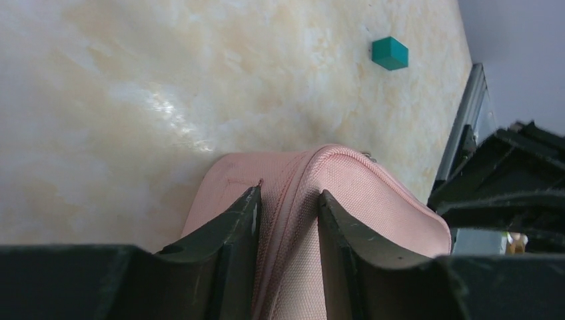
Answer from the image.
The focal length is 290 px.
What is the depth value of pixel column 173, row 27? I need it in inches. ~7.3 inches
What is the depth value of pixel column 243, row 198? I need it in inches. ~5.0 inches
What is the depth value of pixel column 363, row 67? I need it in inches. ~13.6 inches
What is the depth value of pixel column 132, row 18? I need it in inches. ~6.6 inches
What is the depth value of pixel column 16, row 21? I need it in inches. ~5.3 inches
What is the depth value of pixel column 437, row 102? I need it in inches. ~20.5 inches
